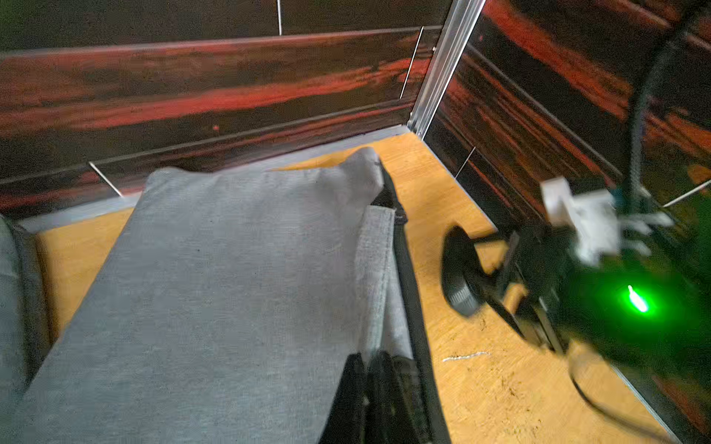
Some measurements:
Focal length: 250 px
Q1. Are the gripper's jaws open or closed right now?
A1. The dark jaws at the bottom edge look closed, or very nearly so.

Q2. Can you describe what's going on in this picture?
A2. A grey fabric item with dark edging lies on a yellowish wood-look surface in a corner between dark panelled walls with red streaks. On the right is a blurry black device with a cable and a glowing green light, and the tip of a dark gripper pokes in from the bottom.

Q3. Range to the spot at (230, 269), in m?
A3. approx. 0.243 m

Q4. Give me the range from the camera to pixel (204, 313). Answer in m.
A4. approx. 0.213 m

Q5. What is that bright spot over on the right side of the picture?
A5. It's a small glowing green light on a dark, blurry device.

